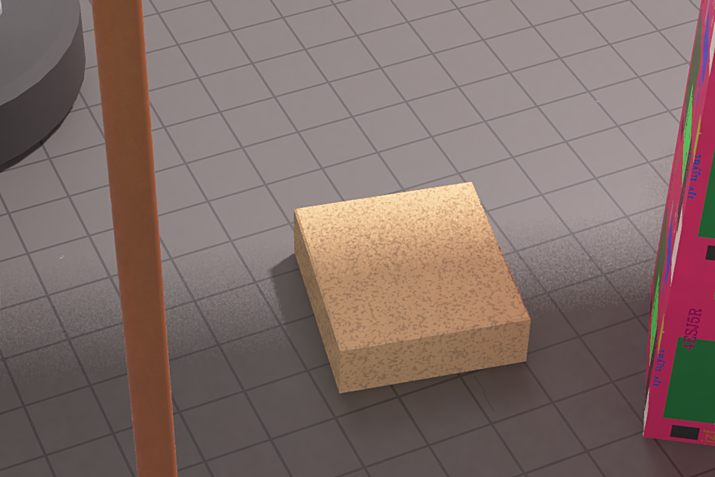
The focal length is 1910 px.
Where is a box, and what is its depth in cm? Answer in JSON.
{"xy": [409, 287], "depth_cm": 65.1}
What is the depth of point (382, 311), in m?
0.64
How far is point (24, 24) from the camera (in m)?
0.73
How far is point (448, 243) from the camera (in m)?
0.67
